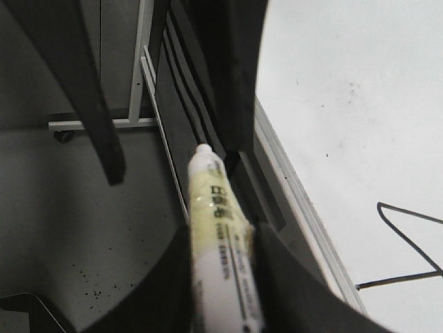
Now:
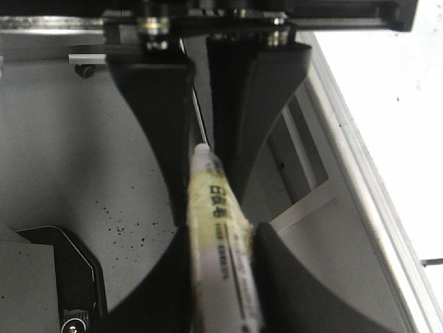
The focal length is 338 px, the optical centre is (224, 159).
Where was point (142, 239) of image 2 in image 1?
hidden
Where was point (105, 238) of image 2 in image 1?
[82, 303]
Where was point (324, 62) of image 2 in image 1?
[271, 128]
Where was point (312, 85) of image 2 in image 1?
[262, 146]
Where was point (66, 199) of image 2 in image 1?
[42, 264]
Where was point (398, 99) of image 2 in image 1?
[327, 155]
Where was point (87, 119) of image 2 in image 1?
[65, 182]
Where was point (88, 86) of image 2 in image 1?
[67, 150]
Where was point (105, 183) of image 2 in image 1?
[82, 245]
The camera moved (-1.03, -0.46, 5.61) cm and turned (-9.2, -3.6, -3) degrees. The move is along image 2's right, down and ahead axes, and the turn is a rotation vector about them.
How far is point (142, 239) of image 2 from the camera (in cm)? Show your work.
Match in image 1: hidden, so can't triangulate
Depth ~ 103.2 cm
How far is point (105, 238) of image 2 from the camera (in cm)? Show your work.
Match in image 1: (82, 303)
Lens distortion: small
Without the rotation = (82, 303) rotated by (9.2, 3.6, 3) degrees = (107, 234)
Parallax in y = 234 - 238 = -4 px, too small to triangulate
Depth ~ 100.1 cm
